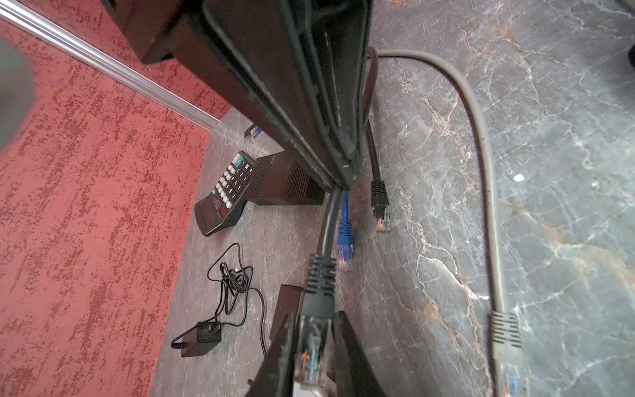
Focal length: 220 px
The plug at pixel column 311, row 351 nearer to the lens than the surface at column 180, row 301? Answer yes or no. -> Yes.
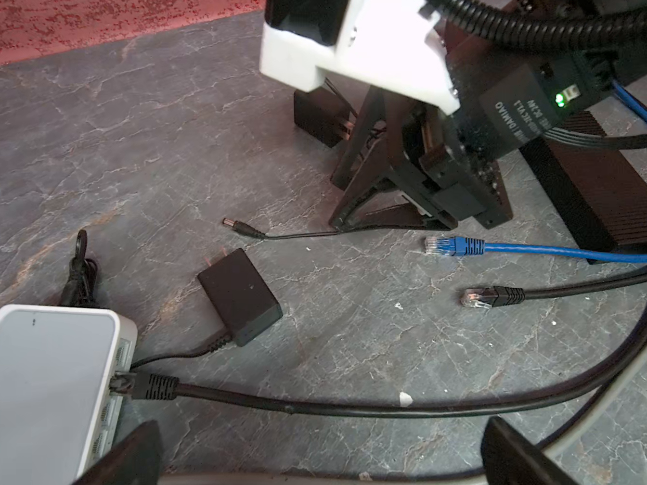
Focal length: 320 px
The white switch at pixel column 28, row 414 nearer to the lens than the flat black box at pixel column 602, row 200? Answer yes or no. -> Yes.
